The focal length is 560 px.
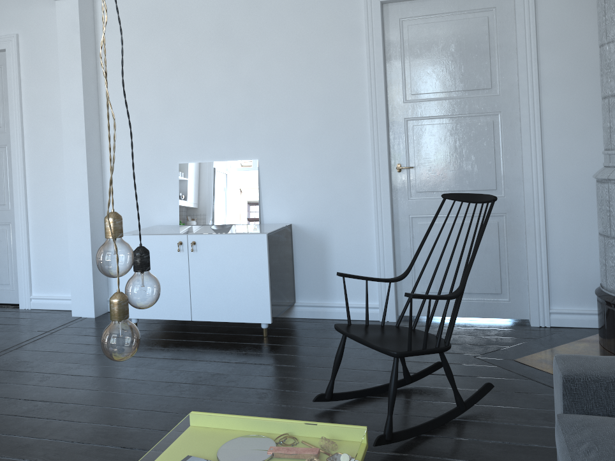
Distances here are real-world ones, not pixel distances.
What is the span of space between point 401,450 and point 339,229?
2.04 meters

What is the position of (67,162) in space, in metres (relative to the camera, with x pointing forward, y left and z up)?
(4.66, 2.00, 0.56)

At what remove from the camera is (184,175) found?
4.57 m

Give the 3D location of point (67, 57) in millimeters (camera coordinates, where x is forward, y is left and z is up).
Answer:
(4528, 1990, 1429)

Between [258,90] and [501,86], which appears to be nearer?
[501,86]

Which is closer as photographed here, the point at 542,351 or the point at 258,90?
the point at 542,351

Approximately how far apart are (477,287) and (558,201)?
83 centimetres

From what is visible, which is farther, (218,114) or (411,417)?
(218,114)

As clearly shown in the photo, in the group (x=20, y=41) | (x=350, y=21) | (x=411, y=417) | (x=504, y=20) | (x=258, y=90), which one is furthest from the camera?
(x=20, y=41)

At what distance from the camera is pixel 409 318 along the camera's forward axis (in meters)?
2.47

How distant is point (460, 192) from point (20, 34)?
159 inches

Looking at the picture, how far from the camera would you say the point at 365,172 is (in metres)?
4.16

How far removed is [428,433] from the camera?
260cm

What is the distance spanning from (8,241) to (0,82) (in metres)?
1.48

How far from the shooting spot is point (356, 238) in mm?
4254

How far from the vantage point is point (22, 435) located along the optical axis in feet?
9.12

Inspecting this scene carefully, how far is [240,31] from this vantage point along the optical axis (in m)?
4.29

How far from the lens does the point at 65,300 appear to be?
16.6 ft

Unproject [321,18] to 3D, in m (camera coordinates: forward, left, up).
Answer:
(4.09, -0.11, 1.60)

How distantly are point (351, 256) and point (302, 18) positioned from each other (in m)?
1.85

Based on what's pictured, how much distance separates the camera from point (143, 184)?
4707mm

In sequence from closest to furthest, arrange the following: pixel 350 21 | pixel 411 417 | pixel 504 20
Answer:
1. pixel 411 417
2. pixel 504 20
3. pixel 350 21

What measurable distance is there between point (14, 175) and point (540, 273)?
445 centimetres
